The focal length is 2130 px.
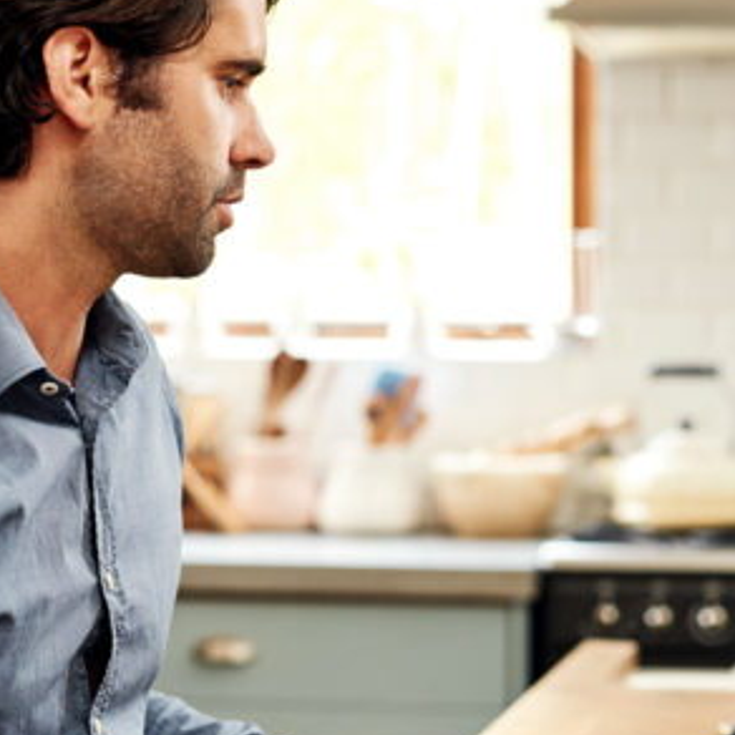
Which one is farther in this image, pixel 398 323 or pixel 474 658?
pixel 398 323

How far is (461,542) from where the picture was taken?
166 inches

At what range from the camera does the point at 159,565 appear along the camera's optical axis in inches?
71.7

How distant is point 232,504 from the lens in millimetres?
4364

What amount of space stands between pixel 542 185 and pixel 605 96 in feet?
0.91

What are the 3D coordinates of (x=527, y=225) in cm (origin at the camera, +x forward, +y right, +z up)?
(467, 35, 31)

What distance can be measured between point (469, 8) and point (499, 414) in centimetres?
89

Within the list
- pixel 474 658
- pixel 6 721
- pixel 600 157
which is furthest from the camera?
pixel 600 157

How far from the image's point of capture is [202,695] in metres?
3.85

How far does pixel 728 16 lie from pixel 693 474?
33.9 inches

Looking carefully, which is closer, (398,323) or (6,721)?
(6,721)

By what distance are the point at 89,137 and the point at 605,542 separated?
237cm

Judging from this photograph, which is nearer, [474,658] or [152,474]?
[152,474]

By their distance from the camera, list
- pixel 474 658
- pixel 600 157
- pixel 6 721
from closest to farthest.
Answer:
pixel 6 721 → pixel 474 658 → pixel 600 157

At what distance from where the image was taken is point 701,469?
407 centimetres

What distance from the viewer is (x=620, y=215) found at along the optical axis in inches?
177

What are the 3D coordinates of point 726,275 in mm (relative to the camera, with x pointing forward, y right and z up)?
(4468, 750, 192)

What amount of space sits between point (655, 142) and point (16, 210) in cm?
288

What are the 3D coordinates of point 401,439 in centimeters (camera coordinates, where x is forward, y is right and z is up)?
(449, 7, -15)

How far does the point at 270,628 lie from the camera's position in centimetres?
382

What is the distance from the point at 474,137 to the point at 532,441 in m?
0.72

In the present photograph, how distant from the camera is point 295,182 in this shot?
4.69 m

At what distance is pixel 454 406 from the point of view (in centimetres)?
457
